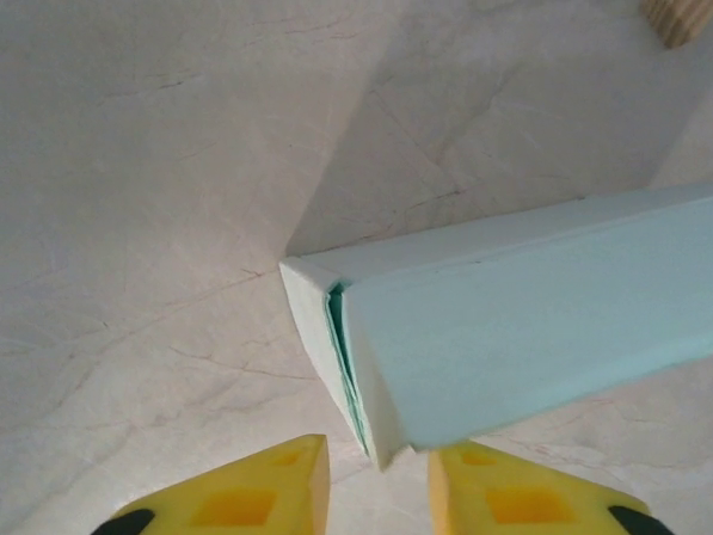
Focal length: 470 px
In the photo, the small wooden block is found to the right of the gripper.
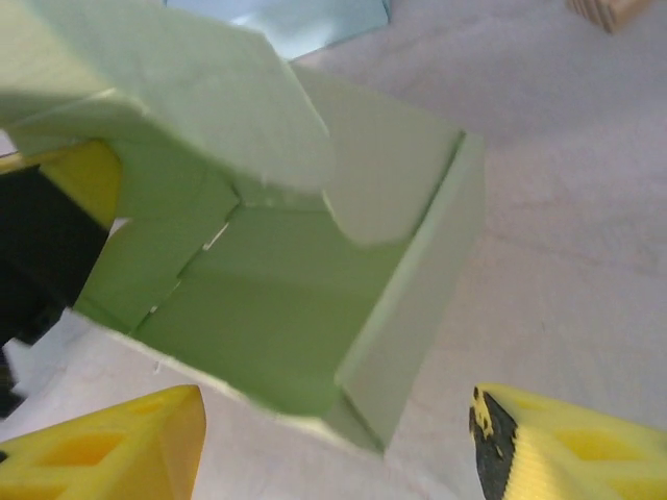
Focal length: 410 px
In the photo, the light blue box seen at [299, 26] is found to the left of the gripper.
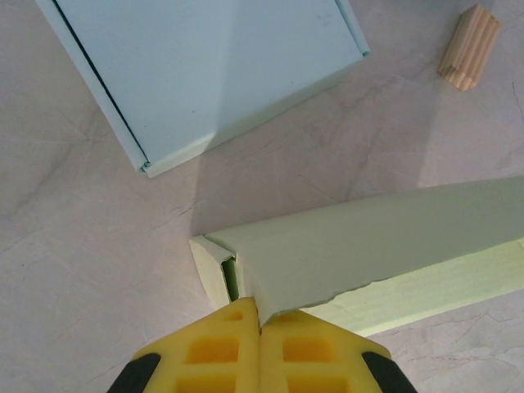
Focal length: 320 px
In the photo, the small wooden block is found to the right of the gripper.
